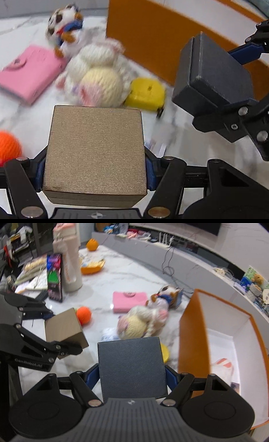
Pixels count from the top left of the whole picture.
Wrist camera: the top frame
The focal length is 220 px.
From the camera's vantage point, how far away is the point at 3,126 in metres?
0.24

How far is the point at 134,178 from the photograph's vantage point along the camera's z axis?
114 millimetres

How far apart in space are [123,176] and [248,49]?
0.16m

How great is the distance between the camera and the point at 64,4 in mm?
1245

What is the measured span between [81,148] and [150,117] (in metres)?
0.19

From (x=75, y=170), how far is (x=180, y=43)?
0.24m

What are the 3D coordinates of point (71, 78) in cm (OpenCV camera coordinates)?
(-7.8, -3.8, 25.9)

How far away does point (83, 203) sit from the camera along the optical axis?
0.388ft

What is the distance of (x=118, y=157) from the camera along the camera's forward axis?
0.393 ft

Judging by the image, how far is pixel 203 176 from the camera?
9.4cm

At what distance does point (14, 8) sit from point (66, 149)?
1401 mm

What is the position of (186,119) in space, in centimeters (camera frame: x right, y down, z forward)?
(7.7, 1.5, 30.9)

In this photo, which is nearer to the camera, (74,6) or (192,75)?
(192,75)

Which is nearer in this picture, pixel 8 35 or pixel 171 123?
pixel 171 123

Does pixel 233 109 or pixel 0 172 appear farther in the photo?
pixel 233 109

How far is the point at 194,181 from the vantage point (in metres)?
0.09

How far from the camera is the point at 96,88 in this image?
23.8 cm
